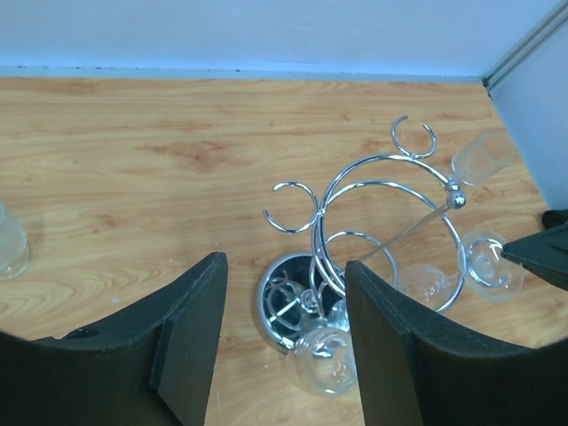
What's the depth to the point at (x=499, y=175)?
Looks like 30.2 in.

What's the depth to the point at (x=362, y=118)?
Looks like 28.3 in.

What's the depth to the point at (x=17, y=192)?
Looks like 19.1 in.

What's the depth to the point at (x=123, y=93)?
Looks like 23.2 in.

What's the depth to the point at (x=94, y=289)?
Looks like 18.2 in.

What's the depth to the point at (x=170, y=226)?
Looks like 20.6 in.

